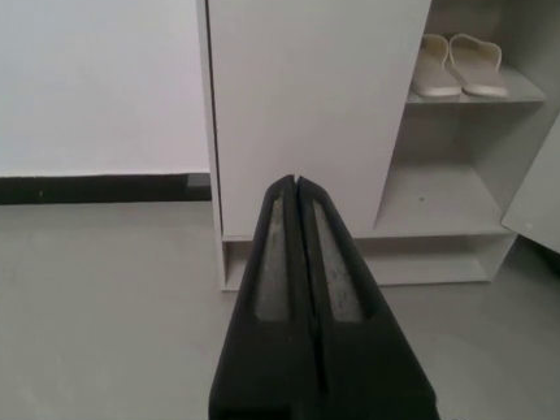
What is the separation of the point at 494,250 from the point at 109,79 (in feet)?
2.260

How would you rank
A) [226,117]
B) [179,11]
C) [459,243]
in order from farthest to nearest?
[459,243] > [179,11] > [226,117]

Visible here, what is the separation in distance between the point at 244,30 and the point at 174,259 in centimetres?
44.7

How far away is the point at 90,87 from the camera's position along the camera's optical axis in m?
0.692

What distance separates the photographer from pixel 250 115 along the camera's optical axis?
476 millimetres

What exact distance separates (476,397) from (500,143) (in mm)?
382

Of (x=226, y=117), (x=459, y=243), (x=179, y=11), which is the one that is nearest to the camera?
(x=226, y=117)

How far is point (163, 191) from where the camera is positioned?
82.9 cm

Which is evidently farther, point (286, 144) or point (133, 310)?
point (133, 310)

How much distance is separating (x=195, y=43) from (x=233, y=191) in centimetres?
27.5

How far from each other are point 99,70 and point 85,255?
0.318 m

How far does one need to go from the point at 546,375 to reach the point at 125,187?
0.768 metres

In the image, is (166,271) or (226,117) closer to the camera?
(226,117)

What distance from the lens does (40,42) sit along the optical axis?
63.8cm

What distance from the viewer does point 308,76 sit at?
45.5cm

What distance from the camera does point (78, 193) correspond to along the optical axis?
2.663 ft

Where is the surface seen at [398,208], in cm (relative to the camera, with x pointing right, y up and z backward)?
(18.6, 0.2, -68.6)

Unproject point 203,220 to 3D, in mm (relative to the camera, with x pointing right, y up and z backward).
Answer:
(-148, -20, -810)

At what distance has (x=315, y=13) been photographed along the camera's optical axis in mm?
414

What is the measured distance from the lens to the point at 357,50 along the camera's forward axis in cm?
44.4

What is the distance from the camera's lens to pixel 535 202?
23.87 inches

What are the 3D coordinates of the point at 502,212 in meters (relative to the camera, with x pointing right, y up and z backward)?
(0.345, -0.004, -0.678)
